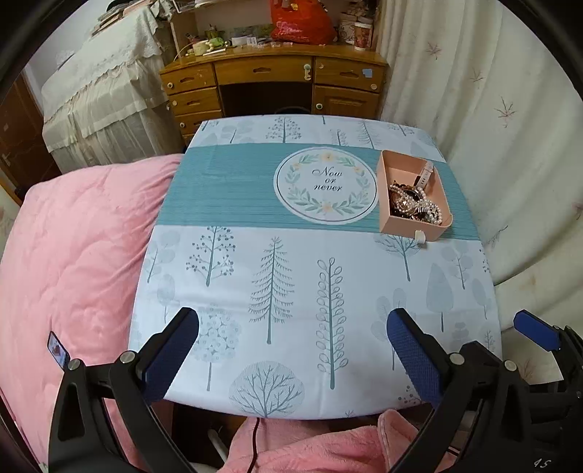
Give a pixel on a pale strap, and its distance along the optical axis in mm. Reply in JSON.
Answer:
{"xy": [425, 175], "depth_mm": 358}

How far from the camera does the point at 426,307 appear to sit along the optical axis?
297 millimetres

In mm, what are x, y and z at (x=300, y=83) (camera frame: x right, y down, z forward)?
(51, -825, 911)

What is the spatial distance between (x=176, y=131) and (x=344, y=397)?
5.286 feet

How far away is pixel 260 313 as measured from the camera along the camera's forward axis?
0.304m

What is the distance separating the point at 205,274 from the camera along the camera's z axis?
332mm

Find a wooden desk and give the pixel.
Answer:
(273, 84)

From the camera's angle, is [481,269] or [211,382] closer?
[211,382]

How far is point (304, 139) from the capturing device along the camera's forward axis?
0.476 meters

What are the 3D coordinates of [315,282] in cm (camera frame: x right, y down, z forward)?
(3.6, 5.1, 32.4)

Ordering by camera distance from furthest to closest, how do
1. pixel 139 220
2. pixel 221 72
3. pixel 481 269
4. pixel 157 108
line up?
1. pixel 157 108
2. pixel 221 72
3. pixel 139 220
4. pixel 481 269

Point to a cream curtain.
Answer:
(491, 127)

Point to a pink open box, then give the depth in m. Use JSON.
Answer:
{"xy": [437, 230], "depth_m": 0.319}

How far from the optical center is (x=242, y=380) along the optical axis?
0.856ft

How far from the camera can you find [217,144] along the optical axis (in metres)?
0.480

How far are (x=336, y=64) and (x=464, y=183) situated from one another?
0.799 metres

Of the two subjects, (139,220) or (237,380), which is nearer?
(237,380)

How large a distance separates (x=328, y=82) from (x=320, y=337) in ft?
3.554

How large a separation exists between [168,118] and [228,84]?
49.2 centimetres

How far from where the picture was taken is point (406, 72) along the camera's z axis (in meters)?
0.564

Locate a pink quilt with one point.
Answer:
(73, 255)

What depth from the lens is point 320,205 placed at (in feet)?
1.266
